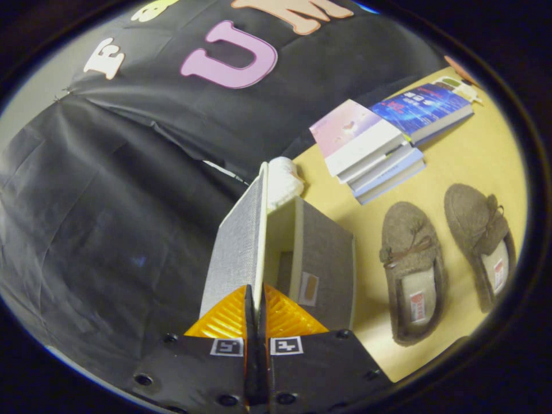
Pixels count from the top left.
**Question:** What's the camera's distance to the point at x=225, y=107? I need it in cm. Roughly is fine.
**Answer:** 63 cm

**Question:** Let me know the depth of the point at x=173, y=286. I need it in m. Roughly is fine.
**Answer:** 0.48 m

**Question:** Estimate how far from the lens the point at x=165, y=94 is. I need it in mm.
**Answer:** 536 mm

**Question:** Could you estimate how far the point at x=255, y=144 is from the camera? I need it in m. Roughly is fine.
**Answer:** 0.76 m

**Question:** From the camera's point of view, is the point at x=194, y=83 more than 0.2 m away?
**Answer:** Yes

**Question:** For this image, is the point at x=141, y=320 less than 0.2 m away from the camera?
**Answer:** No

